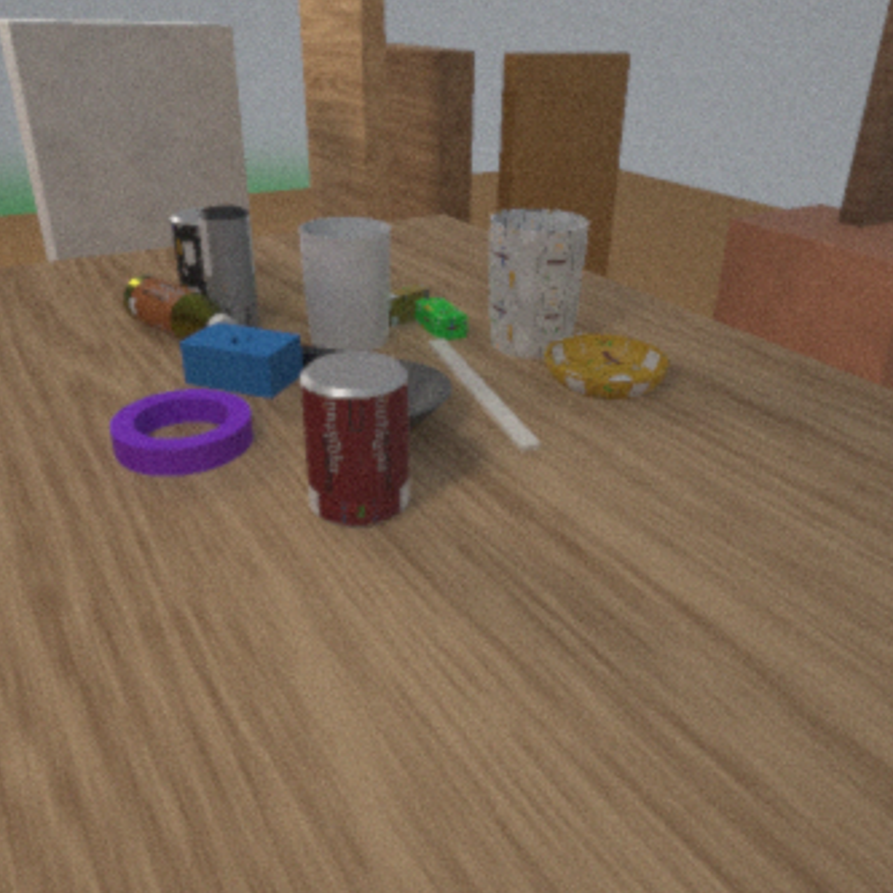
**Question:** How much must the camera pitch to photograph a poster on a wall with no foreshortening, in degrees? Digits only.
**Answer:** 29

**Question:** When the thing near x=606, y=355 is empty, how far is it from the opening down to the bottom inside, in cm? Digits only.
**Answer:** 2.4

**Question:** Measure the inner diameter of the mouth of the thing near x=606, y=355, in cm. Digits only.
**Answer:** 12.1

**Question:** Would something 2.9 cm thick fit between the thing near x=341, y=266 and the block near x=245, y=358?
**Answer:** yes

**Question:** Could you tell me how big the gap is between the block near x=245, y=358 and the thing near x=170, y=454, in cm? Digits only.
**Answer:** 4.5

